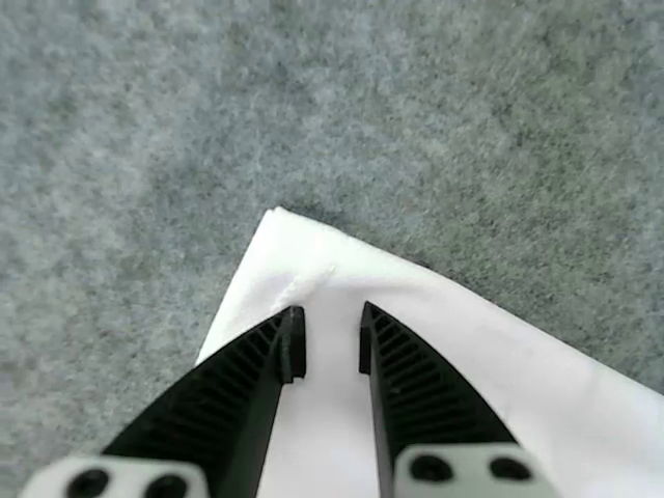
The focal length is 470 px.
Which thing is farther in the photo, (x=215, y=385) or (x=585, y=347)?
(x=585, y=347)

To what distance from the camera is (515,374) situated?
5.28 inches

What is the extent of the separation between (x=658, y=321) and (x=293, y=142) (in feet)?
0.368

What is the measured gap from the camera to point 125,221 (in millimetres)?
114

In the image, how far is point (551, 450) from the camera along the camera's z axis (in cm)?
13.9

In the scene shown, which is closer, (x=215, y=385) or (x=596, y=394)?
(x=215, y=385)

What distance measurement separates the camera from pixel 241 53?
0.110 meters

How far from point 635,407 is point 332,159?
11.5 centimetres

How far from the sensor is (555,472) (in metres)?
0.140

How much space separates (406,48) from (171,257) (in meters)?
0.076

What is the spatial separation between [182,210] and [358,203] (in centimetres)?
4.4

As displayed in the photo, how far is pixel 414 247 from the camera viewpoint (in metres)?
0.123

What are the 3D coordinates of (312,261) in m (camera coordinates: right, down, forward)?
(-0.002, 0.005, 0.120)

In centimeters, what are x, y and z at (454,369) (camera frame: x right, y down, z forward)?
(2.8, 2.6, 9.8)

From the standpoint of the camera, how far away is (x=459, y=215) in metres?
0.123

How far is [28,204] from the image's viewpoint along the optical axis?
11.1cm

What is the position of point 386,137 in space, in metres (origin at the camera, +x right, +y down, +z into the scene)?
(0.017, -0.026, 0.117)

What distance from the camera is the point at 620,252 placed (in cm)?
12.7

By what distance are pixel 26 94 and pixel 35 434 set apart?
8.4 centimetres

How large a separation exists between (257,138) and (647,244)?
0.107 meters
